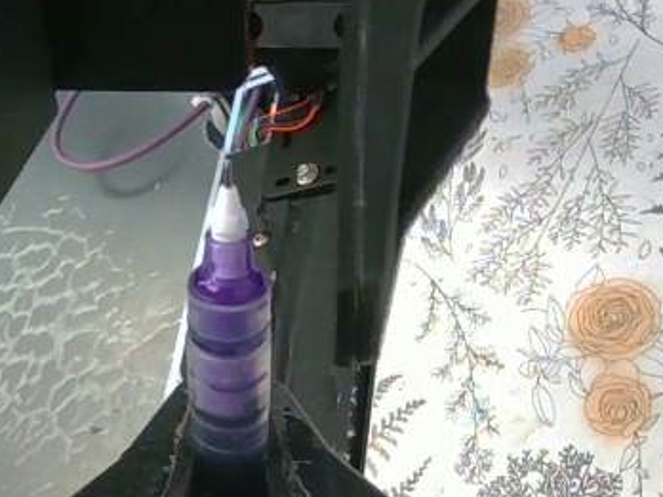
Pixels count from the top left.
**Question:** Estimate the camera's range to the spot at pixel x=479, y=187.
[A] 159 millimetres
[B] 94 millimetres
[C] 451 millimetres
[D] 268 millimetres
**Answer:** C

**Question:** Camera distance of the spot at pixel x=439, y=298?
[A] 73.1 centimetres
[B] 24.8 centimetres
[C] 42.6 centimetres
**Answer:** C

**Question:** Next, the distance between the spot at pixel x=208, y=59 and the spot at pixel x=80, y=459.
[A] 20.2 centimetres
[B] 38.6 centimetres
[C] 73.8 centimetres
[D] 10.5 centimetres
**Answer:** B

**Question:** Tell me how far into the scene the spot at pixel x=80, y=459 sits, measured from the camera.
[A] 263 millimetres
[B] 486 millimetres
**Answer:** B

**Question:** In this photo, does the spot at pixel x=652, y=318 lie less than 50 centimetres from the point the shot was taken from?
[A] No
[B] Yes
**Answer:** B

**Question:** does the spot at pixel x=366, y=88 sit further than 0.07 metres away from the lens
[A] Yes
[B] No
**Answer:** A

